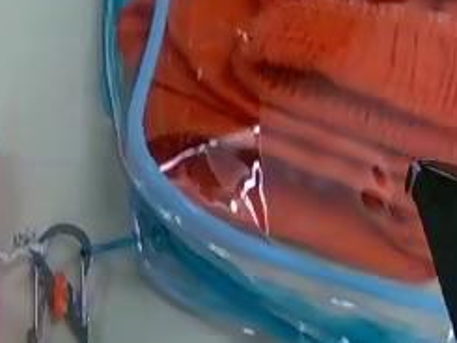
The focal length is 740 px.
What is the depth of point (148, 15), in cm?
18.9
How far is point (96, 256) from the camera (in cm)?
17.8
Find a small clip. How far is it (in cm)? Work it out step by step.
Pixel: (58, 302)
Opposite edges: (35, 299), (89, 300)
Apparent span = sqrt((89 - 35)^2 + (300 - 299)^2) = 54 px
True span: about 1.2 cm
Depth = focal length * true span / apparent span = 740 * 1.2 / 54 = 16.4 cm
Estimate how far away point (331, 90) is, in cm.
17.2
